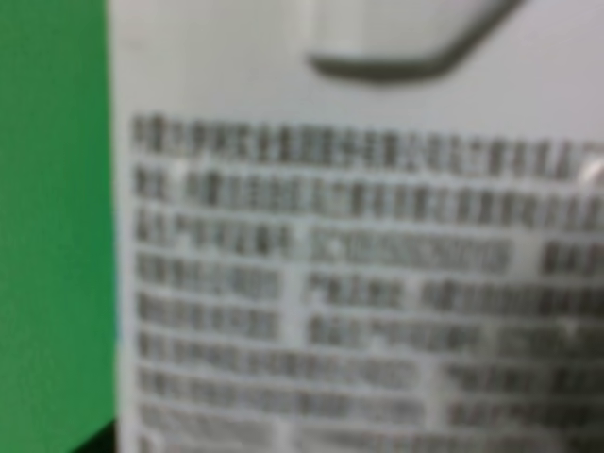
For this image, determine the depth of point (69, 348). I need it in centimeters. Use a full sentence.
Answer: The picture puts point (69, 348) at a depth of 14.8 cm.
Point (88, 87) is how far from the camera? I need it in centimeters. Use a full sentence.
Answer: The camera sees point (88, 87) at a depth of 16.3 cm.
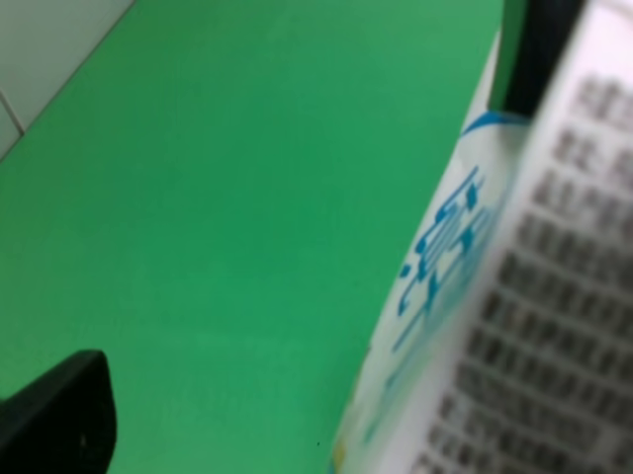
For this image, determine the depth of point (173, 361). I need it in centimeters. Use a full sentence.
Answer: The picture puts point (173, 361) at a depth of 33.5 cm.
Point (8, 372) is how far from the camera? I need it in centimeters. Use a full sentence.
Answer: The camera sees point (8, 372) at a depth of 32.8 cm.
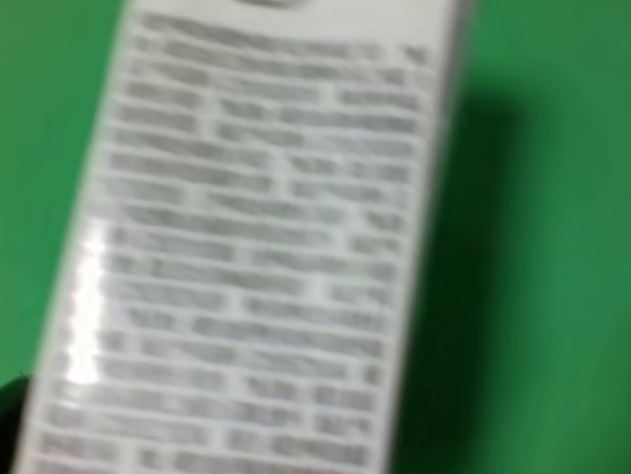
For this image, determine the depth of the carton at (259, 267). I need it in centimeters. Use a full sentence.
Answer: The picture puts the carton at (259, 267) at a depth of 8.0 cm.
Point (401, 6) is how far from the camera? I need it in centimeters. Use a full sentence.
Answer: The camera sees point (401, 6) at a depth of 8.8 cm.
